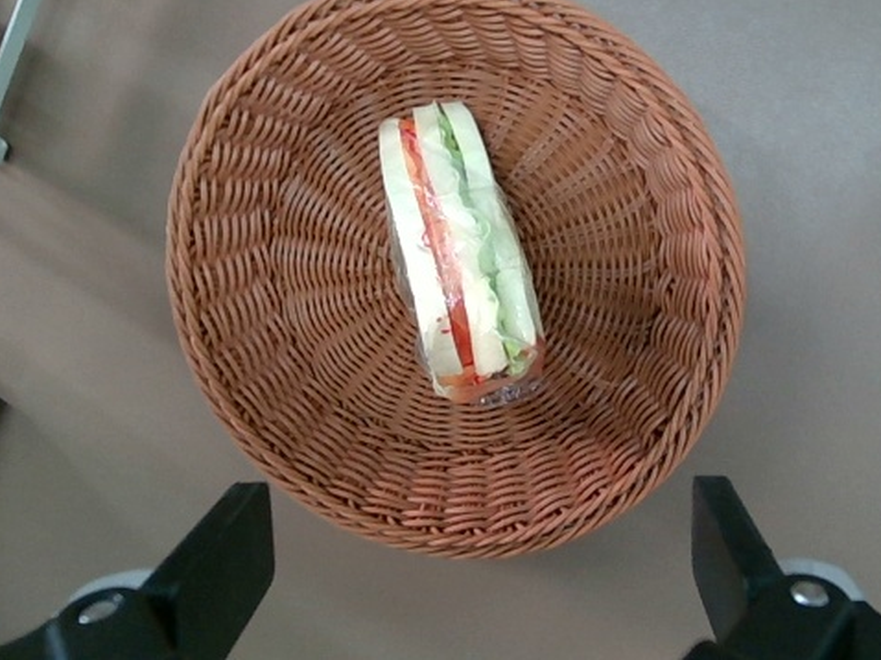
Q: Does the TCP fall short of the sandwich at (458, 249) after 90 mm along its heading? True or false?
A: True.
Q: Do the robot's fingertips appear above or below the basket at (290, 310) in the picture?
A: Below.
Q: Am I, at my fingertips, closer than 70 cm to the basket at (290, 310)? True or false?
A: True.
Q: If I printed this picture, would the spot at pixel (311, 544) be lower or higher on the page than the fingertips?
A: Lower.
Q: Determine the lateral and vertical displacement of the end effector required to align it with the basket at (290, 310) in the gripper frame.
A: 126 mm to the left and 37 mm down.
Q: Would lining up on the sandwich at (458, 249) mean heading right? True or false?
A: False.
